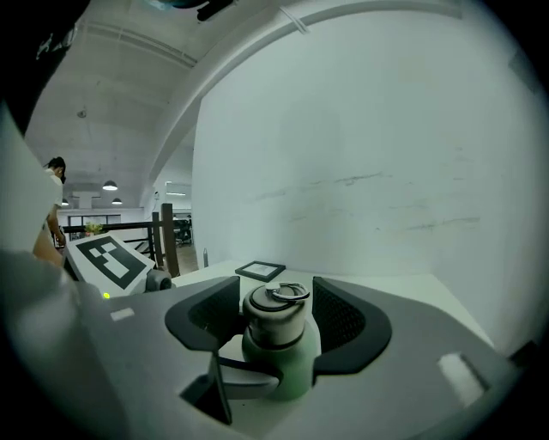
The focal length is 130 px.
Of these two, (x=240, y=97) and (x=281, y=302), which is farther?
(x=240, y=97)

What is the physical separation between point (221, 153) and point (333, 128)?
1.891 feet

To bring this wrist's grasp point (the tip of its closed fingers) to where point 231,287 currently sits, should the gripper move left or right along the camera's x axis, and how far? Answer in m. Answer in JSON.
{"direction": "left", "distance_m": 0.024}

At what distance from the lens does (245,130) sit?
0.551 m

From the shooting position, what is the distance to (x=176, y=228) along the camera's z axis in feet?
14.307

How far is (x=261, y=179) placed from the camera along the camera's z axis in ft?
1.669

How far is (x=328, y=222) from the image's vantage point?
37.8 centimetres

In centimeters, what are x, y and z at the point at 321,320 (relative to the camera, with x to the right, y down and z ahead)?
(3.3, 7.5, 7.5)

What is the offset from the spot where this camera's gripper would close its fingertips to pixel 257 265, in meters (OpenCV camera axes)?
(-0.062, 0.143, 0.387)

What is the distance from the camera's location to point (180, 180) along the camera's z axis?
373.6 centimetres

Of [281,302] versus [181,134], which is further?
[181,134]

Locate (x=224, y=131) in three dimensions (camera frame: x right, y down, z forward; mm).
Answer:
(-294, -492, 645)

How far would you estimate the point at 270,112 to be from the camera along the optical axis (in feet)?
1.549

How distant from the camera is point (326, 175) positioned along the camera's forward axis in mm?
376

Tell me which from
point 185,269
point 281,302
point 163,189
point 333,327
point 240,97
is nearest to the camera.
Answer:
point 333,327

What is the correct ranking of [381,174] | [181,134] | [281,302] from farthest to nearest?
[181,134] → [381,174] → [281,302]

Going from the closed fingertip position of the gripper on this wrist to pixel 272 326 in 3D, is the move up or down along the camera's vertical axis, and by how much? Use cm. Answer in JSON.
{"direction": "down", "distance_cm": 3.3}

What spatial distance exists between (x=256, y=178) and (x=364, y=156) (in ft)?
1.288

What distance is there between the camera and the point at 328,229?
37.9 centimetres

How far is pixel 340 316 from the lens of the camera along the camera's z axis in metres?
0.057

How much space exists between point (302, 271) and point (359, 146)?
0.441 metres

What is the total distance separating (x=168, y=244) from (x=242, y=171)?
1772mm

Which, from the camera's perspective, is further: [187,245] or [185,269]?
[187,245]

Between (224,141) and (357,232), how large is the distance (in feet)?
2.506

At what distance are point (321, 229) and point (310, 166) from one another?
206mm

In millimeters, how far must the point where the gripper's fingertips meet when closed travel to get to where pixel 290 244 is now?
354

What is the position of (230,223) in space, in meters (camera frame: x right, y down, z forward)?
(-0.221, 0.035, 0.620)
